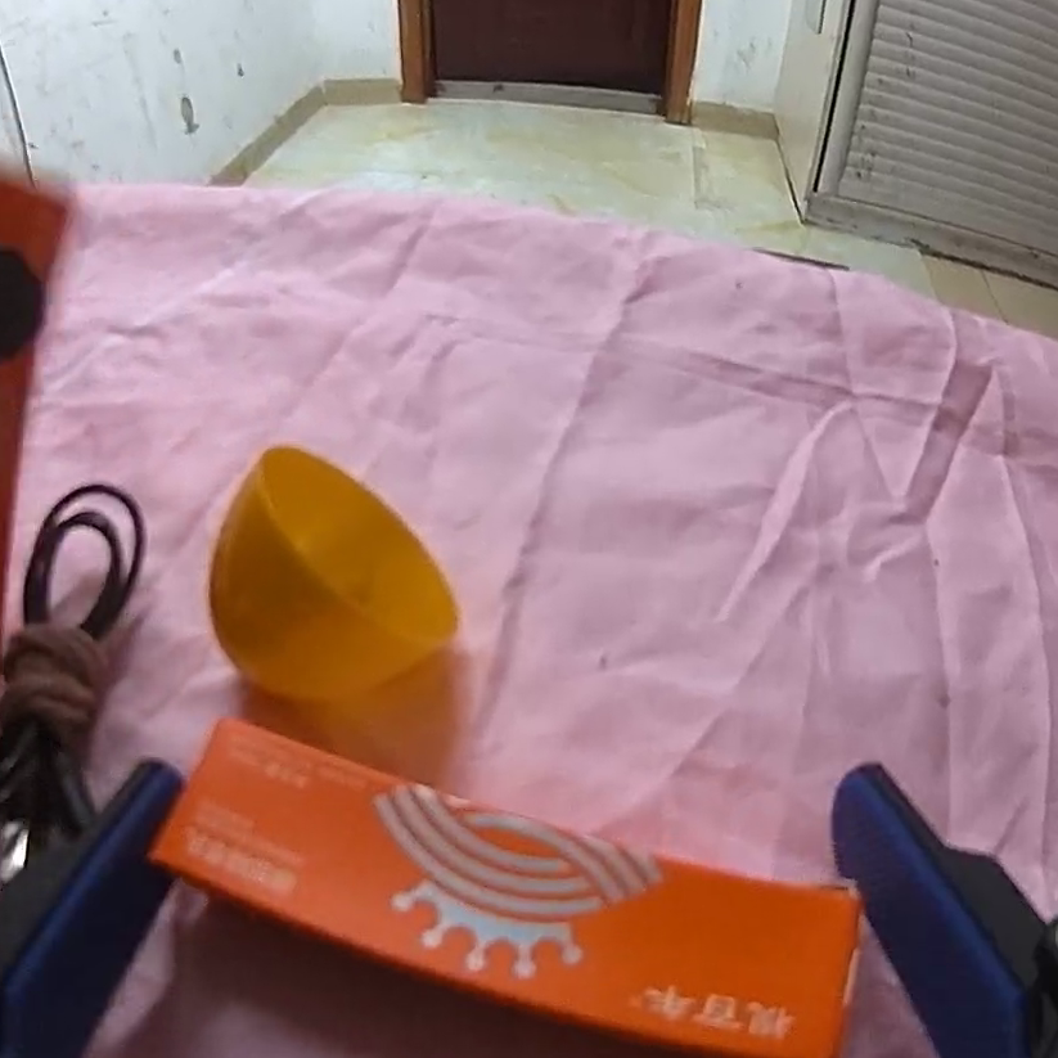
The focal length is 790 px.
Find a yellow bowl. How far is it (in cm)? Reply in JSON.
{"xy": [328, 599], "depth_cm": 10.7}
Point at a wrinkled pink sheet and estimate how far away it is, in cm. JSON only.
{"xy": [756, 523], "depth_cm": 15.5}
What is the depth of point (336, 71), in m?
2.161
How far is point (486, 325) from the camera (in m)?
0.193
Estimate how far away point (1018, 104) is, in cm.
133.0
